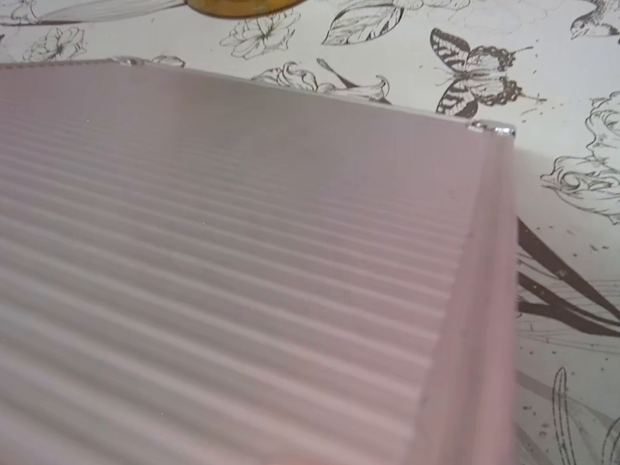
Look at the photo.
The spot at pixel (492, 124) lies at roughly 0.270 m from the camera.
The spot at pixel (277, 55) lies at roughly 0.336 m from the camera.
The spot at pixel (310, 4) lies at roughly 0.366 m from the camera.
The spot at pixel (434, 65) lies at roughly 0.307 m from the camera.
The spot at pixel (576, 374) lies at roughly 0.188 m from the camera.
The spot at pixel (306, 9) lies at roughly 0.362 m from the camera.
